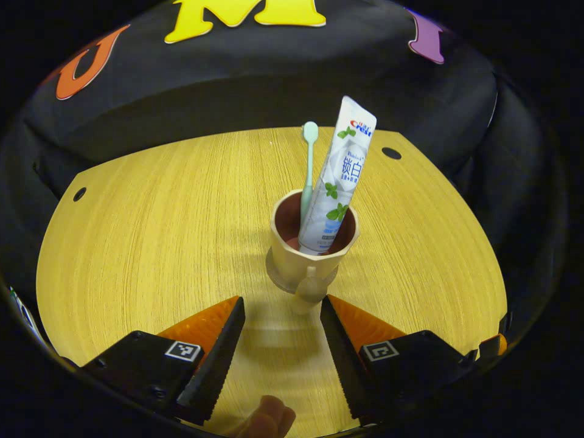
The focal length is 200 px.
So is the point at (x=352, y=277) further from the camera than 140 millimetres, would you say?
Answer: Yep
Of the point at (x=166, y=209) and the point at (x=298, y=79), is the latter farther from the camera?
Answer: Yep
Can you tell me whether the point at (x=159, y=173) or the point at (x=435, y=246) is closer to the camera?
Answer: The point at (x=435, y=246)
